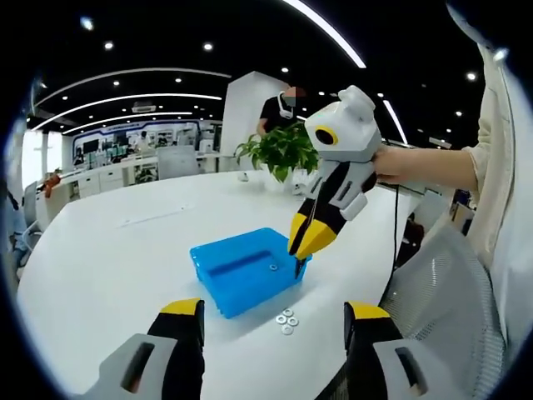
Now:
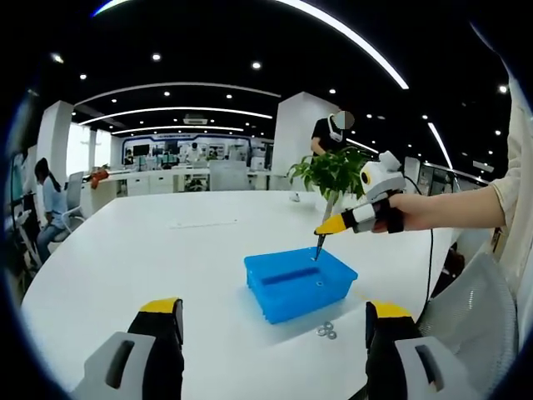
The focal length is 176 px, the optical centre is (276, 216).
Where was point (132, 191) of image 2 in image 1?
[84, 192]
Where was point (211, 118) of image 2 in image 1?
[160, 104]
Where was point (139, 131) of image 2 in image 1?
[89, 126]
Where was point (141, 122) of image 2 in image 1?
[91, 116]
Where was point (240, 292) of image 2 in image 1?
[191, 286]
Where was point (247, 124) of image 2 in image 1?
[196, 107]
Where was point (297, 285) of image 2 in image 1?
[250, 271]
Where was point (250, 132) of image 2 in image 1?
[198, 114]
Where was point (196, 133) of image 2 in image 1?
[145, 121]
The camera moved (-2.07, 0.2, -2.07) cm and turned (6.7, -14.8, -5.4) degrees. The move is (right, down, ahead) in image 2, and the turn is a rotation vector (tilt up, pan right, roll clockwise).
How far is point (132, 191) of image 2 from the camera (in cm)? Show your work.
Match in image 1: (84, 192)
Lens distortion: too large to triangulate
Estimated depth ≈ 187.2 cm
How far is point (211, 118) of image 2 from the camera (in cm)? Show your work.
Match in image 1: (160, 104)
Lens distortion: too large to triangulate
Estimated depth ≈ 457.0 cm
